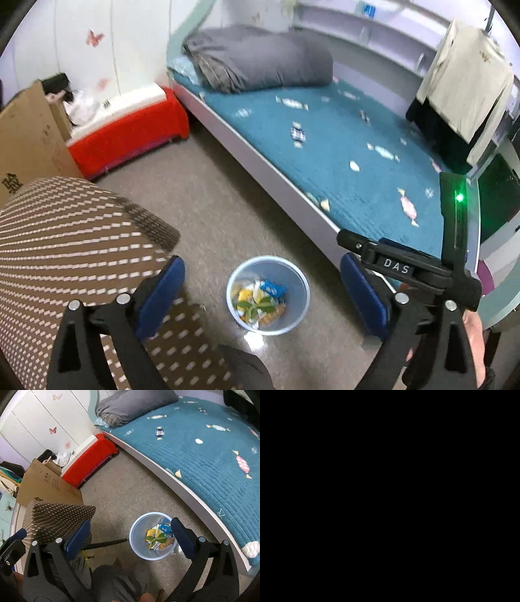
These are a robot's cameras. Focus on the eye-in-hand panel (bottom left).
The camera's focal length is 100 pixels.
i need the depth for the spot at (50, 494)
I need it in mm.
744

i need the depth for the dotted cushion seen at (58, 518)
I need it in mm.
264

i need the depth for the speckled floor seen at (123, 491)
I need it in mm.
998

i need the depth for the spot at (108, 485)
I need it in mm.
1128

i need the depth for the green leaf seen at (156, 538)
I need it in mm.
585

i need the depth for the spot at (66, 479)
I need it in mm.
1119

